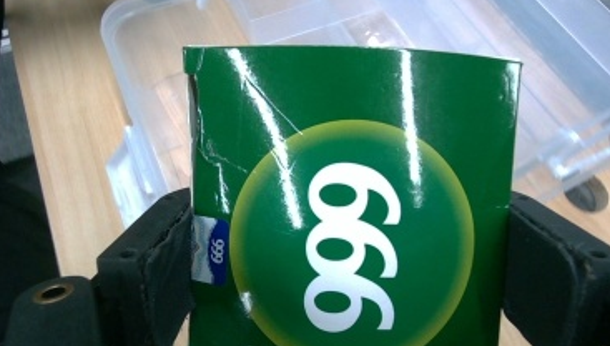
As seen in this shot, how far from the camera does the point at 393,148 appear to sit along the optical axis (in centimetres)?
7.7

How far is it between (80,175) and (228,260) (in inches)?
13.83

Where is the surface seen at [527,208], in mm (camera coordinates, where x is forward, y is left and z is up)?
(81, -50, -8)

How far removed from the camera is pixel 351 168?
0.078 metres

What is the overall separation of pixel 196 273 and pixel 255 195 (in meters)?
0.023

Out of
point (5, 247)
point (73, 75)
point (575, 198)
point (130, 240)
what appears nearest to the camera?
point (130, 240)

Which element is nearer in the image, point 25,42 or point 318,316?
point 318,316

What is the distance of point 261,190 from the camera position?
78 mm

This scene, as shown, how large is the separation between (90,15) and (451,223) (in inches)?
20.79

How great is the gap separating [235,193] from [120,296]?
0.096ft

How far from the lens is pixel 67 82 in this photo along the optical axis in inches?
16.24

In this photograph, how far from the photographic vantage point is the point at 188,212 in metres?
0.082

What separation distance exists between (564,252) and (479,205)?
1.8cm

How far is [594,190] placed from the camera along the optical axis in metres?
0.386

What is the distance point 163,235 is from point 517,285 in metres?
0.077

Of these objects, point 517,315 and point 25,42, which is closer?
point 517,315

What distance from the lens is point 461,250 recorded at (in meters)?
0.079

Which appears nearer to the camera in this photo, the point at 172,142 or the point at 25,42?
the point at 172,142

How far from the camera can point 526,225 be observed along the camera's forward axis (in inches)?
2.98

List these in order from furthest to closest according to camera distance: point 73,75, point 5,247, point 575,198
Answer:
point 73,75, point 575,198, point 5,247

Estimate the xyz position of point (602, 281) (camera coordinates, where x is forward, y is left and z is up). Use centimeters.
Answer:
(6.2, -5.2, -1.9)

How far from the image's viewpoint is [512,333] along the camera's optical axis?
32.0cm

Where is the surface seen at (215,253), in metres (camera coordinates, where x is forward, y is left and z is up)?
(0.081, 0.020, -0.018)
